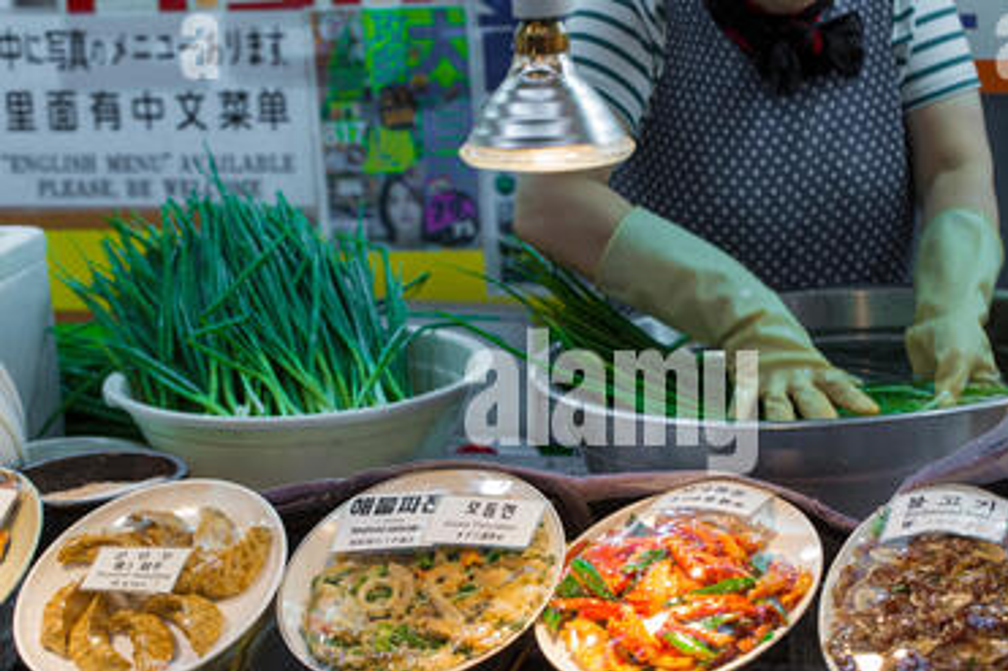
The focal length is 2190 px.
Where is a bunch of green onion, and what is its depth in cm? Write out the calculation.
Position in the image: (248, 311)
Edge pixels: (63, 278), (441, 324)
Span in pixels = sqrt((441 - 63)^2 + (324 - 278)^2) = 381 px
Real span ≈ 40.9 cm
Depth = focal length * real span / span in pixels = 2190 * 40.9 / 381 = 235.1 cm
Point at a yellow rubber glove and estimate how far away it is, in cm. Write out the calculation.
Position in the image: (724, 313)
Edge pixels: (615, 232), (876, 411)
Span in pixels = sqrt((876 - 615)^2 + (411 - 232)^2) = 316 px
Real span ≈ 34.0 cm
Depth = focal length * real span / span in pixels = 2190 * 34.0 / 316 = 235.6 cm
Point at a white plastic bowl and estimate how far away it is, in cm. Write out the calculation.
Position in the image: (321, 430)
Edge pixels: (156, 446), (482, 381)
Span in pixels = sqrt((482 - 156)^2 + (446 - 381)^2) = 332 px
Real span ≈ 33.3 cm
Depth = focal length * real span / span in pixels = 2190 * 33.3 / 332 = 219.7 cm
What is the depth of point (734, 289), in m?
2.35
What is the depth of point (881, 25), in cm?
261.8
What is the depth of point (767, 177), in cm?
265.6
